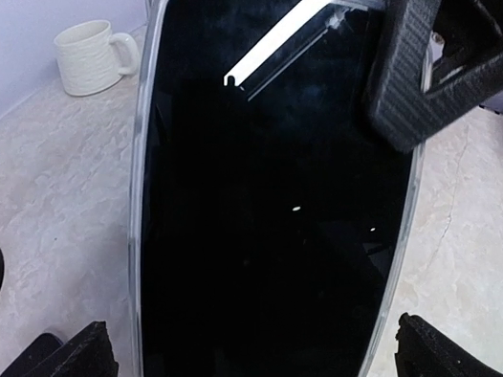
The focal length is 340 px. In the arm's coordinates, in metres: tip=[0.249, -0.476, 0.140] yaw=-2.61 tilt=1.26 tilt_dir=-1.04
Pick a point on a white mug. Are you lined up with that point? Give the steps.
White mug: pixel (91, 68)
Spot straight below the gripper: (254, 341)
Gap right in the image ≈ -0.221 m
Gap up in the image ≈ 0.378 m
Image right, in the arm's axes = (cos(yaw), sin(yaw)) = (cos(-2.61), sin(-2.61)) = (-0.862, -0.507)
Image up, in the arm's axes = (-sin(yaw), cos(yaw)) = (0.507, -0.862)
Move = gap right × image right + gap up × image up = -0.221 × (-0.862, -0.507) + 0.378 × (0.507, -0.862) = (0.382, -0.214) m
Goal = tip + move = (0.249, -0.476) + (0.382, -0.214) = (0.631, -0.690) m
Distance to move = √(0.382² + (-0.214)²) = 0.438 m
Lined up (within 0.02 m)? 0.438 ≥ 0.02, so no
